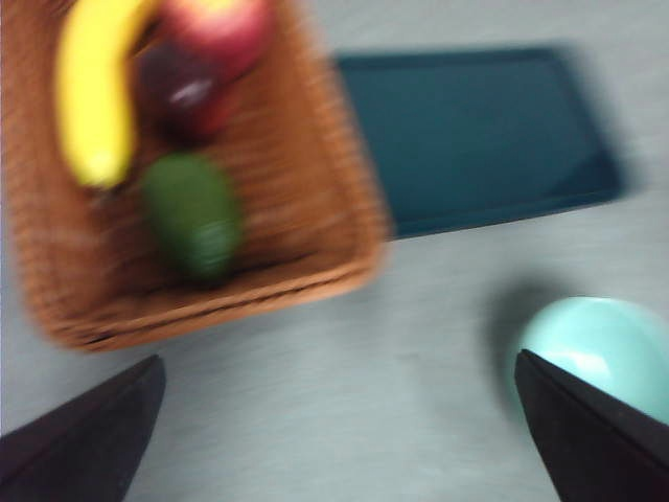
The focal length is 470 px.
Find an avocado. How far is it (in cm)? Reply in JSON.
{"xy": [193, 214], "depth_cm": 27.1}
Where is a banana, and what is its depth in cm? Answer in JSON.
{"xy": [95, 88], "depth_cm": 28.6}
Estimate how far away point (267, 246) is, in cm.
32.1
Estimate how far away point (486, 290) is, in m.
0.356
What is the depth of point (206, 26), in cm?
29.1
